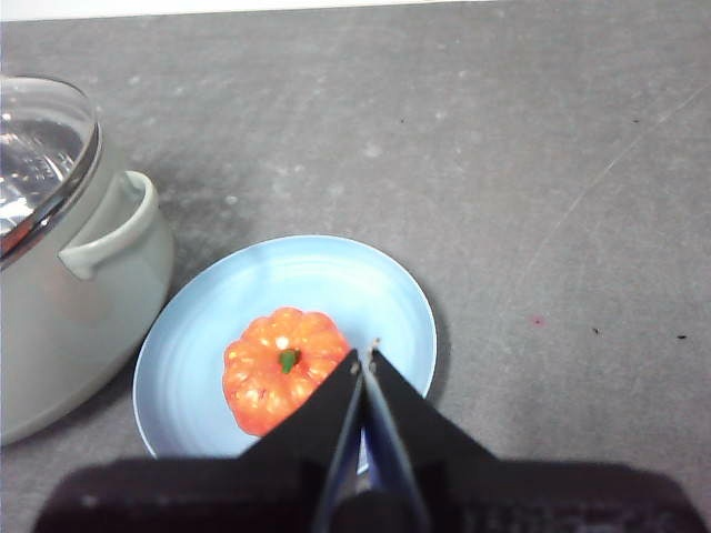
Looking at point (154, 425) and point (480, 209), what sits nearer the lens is point (154, 425).
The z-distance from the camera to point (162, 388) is 33.4 cm.
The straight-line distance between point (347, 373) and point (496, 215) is 33.4 cm.
